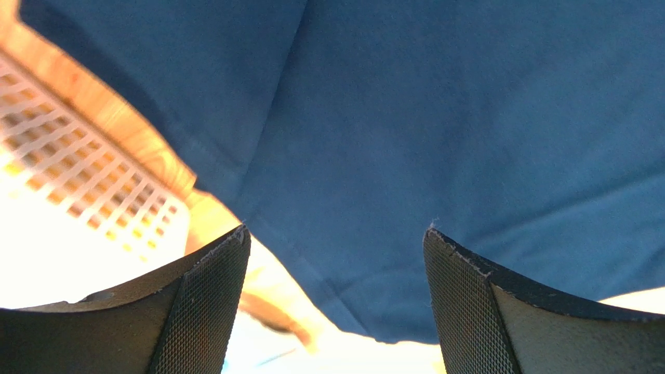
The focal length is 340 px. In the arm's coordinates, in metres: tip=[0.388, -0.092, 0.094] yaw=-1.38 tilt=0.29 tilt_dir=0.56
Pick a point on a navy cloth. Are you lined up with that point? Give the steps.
Navy cloth: at (372, 118)
Spot straight below the gripper: (350, 144)
Gap right in the image ≈ 0.014 m
Gap up in the image ≈ 0.019 m
Image right, in the arm's axes = (cos(yaw), sin(yaw)) = (cos(-1.38), sin(-1.38)) = (0.190, -0.982)
Image up, in the arm's axes = (-sin(yaw), cos(yaw)) = (0.982, 0.190)
Move = gap right * image right + gap up * image up = 0.014 * (0.190, -0.982) + 0.019 * (0.982, 0.190) = (0.021, -0.010) m
New position = tip + move = (0.388, -0.092) + (0.021, -0.010) = (0.409, -0.102) m
Length of the move = sqrt(0.021^2 + (-0.010)^2) = 0.023 m
Lined up (within 0.02 m)? 0.023 >= 0.02, so no
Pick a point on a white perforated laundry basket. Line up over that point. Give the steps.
White perforated laundry basket: at (95, 222)
Spot straight below the gripper: (350, 144)
Gap right in the image ≈ -0.137 m
Gap up in the image ≈ -0.022 m
Image right, in the arm's axes = (cos(yaw), sin(yaw)) = (cos(-1.38), sin(-1.38)) = (0.190, -0.982)
Image up, in the arm's axes = (-sin(yaw), cos(yaw)) = (0.982, 0.190)
Move = gap right * image right + gap up * image up = -0.137 * (0.190, -0.982) + (-0.022) * (0.982, 0.190) = (-0.048, 0.130) m
New position = tip + move = (0.388, -0.092) + (-0.048, 0.130) = (0.340, 0.038) m
Length of the move = sqrt((-0.048)^2 + 0.130^2) = 0.139 m
Lined up before moving (within 0.02 m)? 0.139 >= 0.02, so no
